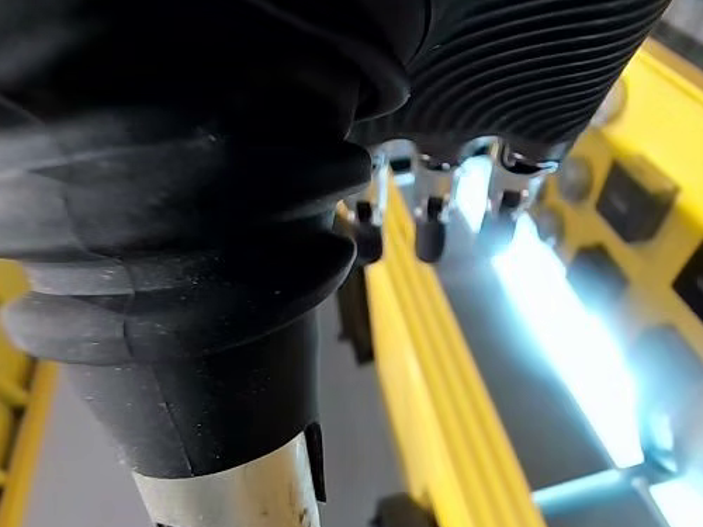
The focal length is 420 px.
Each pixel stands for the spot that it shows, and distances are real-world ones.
Q: Pixel (498, 61) from pixel (180, 404), distance? Roughly is fine. Reply in plain English.
A: Somewhere around 9cm.
Q: what is distance between pixel (515, 34) and pixel (338, 97)
Roughly is fine. Reply in plain English.
A: About 4cm.
Q: What's the camera's distance to pixel (338, 97)? Roughly is fine. Reply in plain English.
A: The camera is 6cm from pixel (338, 97).
Q: what depth is pixel (239, 402) at
Roughly is fine. Reply in plain English.
A: Roughly 8cm from the viewpoint.
Q: What distance separates pixel (515, 34) from the camera? Roughly is fine. Reply in plain English.
A: That's 8cm.
Q: Tell me how far into the scene pixel (570, 4) sits, measured from the camera. Roughly is fine. Reply in plain English.
A: 8cm, roughly.
